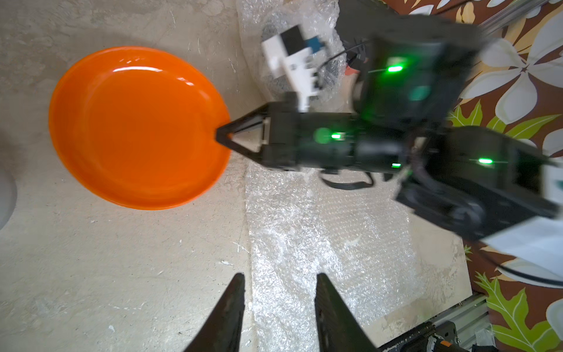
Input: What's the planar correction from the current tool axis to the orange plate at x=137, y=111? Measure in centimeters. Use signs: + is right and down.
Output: -17.9, -4.1
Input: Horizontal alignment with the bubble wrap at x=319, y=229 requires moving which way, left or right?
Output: right
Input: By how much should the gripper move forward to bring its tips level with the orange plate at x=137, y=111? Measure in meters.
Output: 0.191
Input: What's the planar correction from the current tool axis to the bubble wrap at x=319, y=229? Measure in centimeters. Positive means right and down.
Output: 7.2, 16.0
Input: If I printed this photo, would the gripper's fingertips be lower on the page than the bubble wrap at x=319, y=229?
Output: yes
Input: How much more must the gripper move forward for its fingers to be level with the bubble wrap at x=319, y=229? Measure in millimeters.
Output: 216
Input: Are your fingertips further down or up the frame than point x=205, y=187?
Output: down
